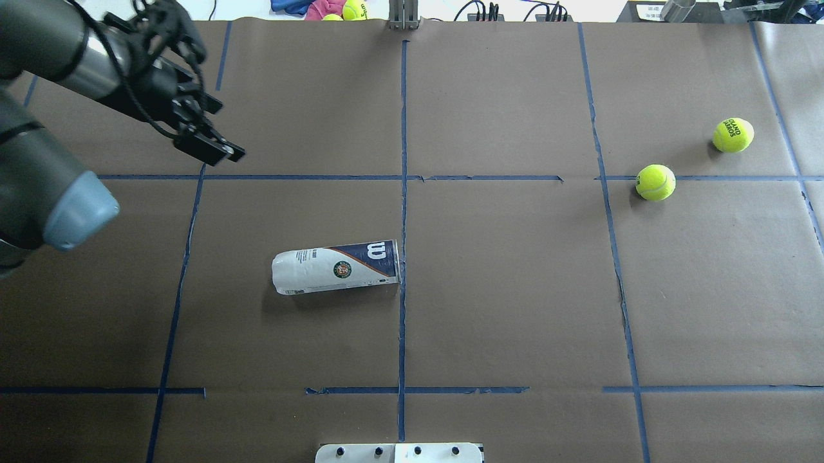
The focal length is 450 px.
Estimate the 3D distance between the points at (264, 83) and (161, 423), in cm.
68.2
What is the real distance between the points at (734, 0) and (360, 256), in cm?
121.6
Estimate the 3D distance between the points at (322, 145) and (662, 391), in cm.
77.5
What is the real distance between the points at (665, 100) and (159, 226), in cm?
106.9
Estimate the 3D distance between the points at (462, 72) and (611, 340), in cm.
62.4
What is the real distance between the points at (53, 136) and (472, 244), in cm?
88.1
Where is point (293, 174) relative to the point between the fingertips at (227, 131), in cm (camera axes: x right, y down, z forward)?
2.4, 2.8, 25.9
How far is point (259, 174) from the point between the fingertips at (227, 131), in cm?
26.3
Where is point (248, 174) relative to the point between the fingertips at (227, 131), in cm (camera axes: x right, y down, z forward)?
-6.6, 2.8, 25.9
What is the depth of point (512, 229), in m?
0.861
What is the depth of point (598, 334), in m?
0.791
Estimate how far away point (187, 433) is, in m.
0.731
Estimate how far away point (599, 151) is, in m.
0.927
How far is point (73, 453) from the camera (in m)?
0.714
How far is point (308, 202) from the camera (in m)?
0.880
